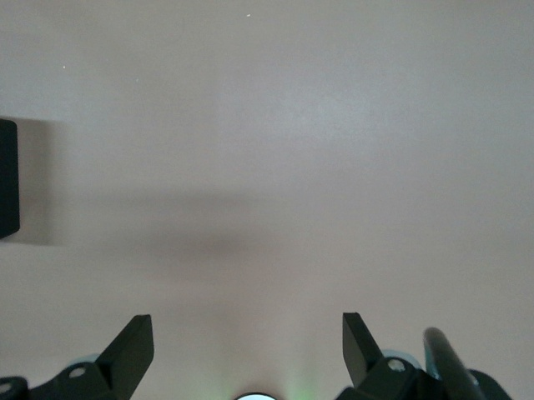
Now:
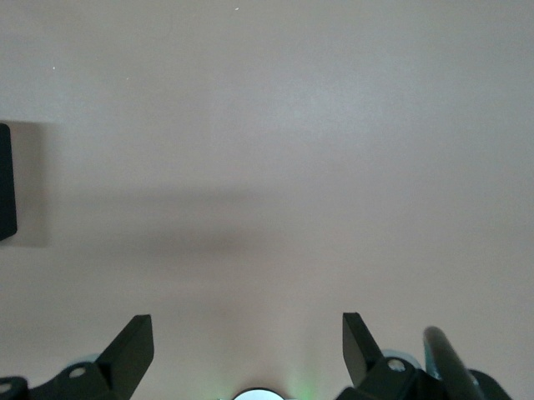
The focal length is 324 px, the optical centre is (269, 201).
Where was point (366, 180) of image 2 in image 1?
[370, 188]
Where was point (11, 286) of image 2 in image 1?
[11, 284]
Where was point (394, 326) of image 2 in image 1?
[393, 333]
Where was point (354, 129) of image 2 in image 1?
[360, 137]
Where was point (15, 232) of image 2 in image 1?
[17, 229]
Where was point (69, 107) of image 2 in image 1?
[78, 107]
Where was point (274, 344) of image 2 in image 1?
[274, 348]
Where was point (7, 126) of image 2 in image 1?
[14, 123]
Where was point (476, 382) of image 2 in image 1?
on the gripper
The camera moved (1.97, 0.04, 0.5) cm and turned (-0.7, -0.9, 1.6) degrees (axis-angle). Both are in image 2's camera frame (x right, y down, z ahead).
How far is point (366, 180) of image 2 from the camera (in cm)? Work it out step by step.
In image 1: (370, 188)
Lens distortion: small
Corrected for the turn = (370, 188) rotated by (0.7, 0.9, -1.6) degrees = (375, 181)
Disparity in x = 375 - 366 = 9 px, too small to triangulate
Depth by eye: about 63.8 cm
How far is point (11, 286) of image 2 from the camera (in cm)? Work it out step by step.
In image 1: (11, 284)
Lens distortion: small
Corrected for the turn = (11, 284) rotated by (0.7, 0.9, -1.6) degrees = (22, 286)
Disparity in x = 22 - 11 = 11 px
Pixels from centre = 22 - 269 = -247 px
Depth = (focal length * move right - pixels from centre * move ahead) / disparity = (324 * 1.97 - (-247) * 0.5) / 11 = (638.28 - (-123.5)) / 11 = 761.78 / 11 = 69.3 cm
